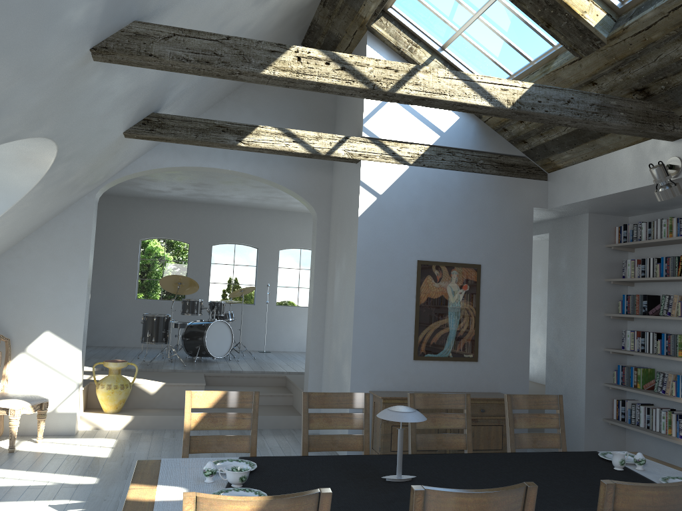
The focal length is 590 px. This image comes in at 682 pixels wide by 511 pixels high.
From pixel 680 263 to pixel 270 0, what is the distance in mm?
4706

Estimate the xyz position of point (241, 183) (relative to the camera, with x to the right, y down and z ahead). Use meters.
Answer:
(-1.64, -1.18, 9.71)

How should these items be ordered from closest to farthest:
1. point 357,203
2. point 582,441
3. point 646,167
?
point 646,167, point 357,203, point 582,441

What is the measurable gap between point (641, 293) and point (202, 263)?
8.15 metres

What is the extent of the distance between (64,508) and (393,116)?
4.64 metres

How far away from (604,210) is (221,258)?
25.5ft

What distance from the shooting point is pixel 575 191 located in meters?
6.22

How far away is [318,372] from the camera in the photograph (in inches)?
283

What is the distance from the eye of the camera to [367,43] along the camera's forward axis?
6251mm

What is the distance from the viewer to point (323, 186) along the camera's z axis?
24.1 ft

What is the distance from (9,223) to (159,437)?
9.03ft

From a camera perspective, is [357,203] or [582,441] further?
[582,441]

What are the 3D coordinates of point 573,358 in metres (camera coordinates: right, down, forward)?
(2.71, 1.20, 6.90)

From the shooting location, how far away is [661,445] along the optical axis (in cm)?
624

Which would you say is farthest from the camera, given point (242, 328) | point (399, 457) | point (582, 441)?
point (242, 328)

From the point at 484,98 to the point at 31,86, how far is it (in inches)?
120

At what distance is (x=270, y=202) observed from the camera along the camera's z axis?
11.5 meters

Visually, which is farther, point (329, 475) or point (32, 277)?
point (32, 277)

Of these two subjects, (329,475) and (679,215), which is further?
(679,215)

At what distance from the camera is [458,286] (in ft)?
20.8

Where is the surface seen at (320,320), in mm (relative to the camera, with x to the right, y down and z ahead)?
(-257, 796, 7237)

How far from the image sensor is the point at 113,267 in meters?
11.5

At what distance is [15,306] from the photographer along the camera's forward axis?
6.40 metres
